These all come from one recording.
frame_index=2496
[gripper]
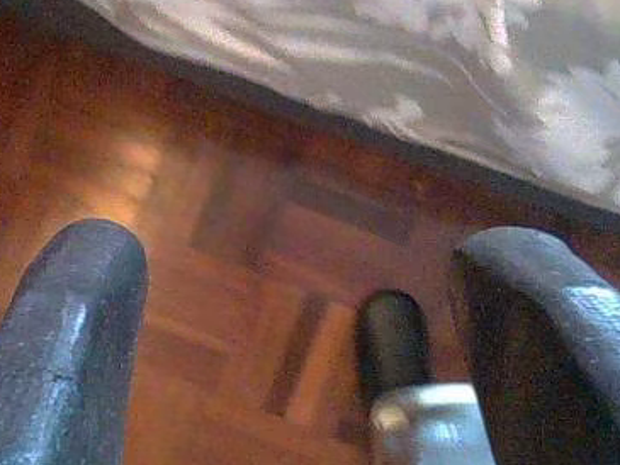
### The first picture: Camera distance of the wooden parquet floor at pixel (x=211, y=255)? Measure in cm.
roughly 68.4 centimeters

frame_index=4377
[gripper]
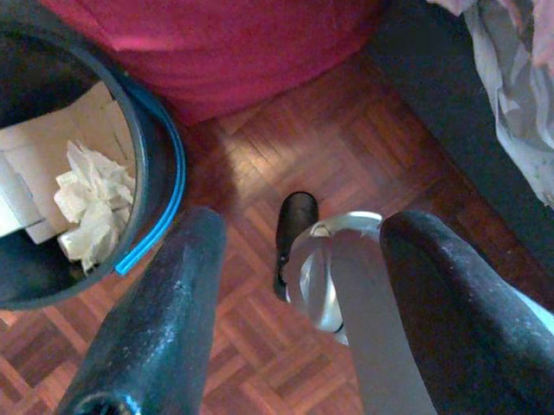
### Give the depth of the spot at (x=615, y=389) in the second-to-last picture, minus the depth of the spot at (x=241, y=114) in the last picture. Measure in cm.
-55.3 centimeters

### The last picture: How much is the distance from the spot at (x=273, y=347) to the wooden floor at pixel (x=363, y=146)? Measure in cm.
roughly 40.8 centimeters

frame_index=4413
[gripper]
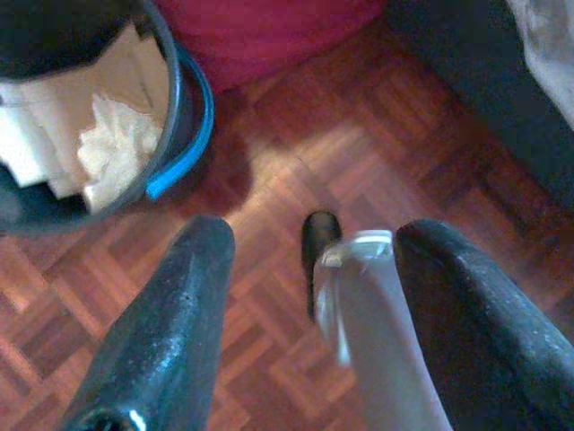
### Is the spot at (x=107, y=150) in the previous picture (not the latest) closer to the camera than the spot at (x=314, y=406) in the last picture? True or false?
true

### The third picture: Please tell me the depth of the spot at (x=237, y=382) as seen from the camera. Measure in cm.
roughly 64.0 centimeters

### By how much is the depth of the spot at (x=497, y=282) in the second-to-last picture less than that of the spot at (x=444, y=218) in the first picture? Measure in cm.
64.2 centimeters

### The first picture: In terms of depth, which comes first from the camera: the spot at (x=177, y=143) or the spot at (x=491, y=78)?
the spot at (x=491, y=78)

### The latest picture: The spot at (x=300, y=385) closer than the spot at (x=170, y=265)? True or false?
false

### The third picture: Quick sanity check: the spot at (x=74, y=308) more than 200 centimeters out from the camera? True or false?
false

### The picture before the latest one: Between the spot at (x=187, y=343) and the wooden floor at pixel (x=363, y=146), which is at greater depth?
the wooden floor at pixel (x=363, y=146)

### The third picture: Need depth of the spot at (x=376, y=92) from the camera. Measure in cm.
roughly 63.9 centimeters

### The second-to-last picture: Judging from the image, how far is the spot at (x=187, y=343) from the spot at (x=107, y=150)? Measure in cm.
roughly 48.5 centimeters

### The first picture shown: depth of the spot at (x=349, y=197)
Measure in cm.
roughly 69.8 centimeters

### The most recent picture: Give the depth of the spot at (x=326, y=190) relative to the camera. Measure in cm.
roughly 64.1 centimeters

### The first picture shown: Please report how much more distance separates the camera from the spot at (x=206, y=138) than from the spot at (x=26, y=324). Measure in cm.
roughly 61.6 centimeters

